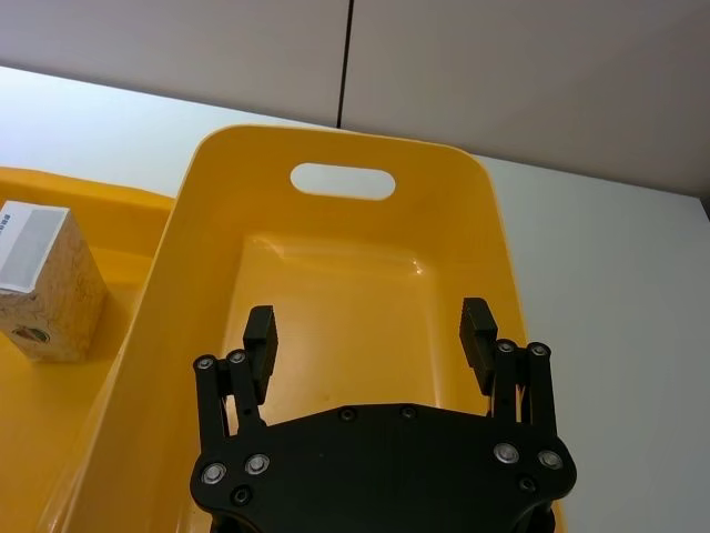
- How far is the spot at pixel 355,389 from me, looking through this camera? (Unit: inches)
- 12.6 in
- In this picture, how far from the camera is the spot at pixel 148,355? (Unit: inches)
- 8.7 in
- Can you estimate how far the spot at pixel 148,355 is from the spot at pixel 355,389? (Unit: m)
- 0.152 m
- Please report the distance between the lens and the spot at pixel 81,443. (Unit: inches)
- 10.6 in
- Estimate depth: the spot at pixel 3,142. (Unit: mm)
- 399 mm
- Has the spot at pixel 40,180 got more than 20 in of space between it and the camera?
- No
